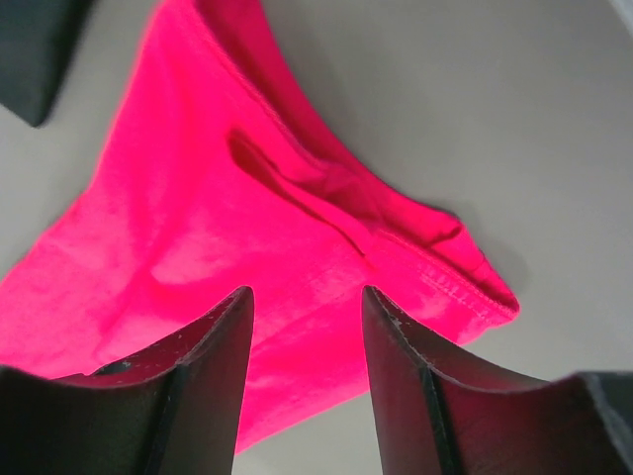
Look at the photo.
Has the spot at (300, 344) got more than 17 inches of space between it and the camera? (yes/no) No.
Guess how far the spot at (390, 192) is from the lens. ~7.1 inches.
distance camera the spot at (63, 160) ~8.8 inches.
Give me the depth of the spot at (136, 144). ~7.3 inches.
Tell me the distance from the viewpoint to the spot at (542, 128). ~6.2 inches.
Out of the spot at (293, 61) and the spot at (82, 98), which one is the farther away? The spot at (82, 98).
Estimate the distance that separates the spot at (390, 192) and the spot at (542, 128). ~2.6 inches.
